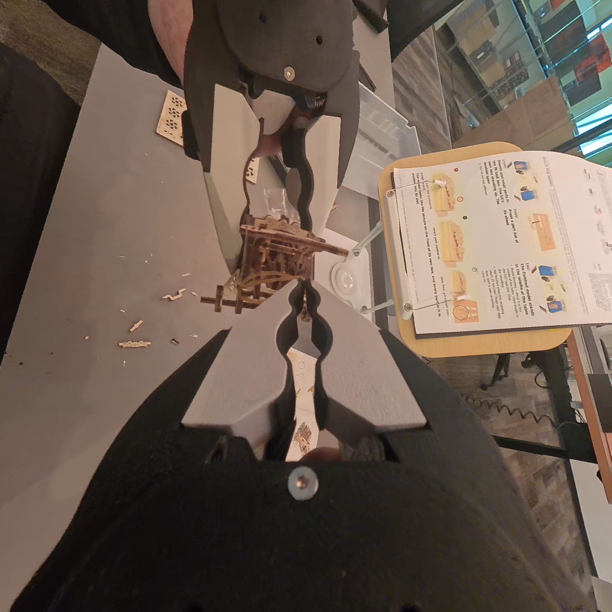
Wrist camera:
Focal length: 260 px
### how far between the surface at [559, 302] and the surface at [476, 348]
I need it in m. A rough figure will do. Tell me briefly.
The distance separating the surface at [559, 302] and the surface at [476, 348] is roughly 0.13 metres.

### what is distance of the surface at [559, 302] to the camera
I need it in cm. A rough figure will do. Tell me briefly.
The z-distance from the camera to the surface at [559, 302] is 37 centimetres.

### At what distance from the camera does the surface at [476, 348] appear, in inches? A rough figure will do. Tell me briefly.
The distance from the camera to the surface at [476, 348] is 15 inches.

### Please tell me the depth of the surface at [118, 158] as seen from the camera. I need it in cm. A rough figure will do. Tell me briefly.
Measured from the camera, the surface at [118, 158] is 35 centimetres away.

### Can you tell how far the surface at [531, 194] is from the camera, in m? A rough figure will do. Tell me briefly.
Measured from the camera, the surface at [531, 194] is 0.40 metres away.

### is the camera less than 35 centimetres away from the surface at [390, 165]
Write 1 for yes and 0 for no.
0

